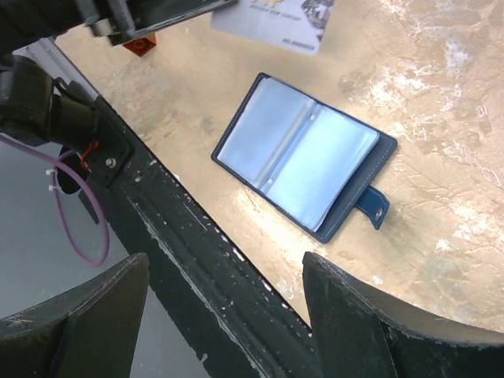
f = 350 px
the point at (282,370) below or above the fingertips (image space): Below
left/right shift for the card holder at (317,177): Right: 8.0 centimeters
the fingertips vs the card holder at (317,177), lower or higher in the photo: Lower
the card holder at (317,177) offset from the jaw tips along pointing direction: 13.9 centimeters
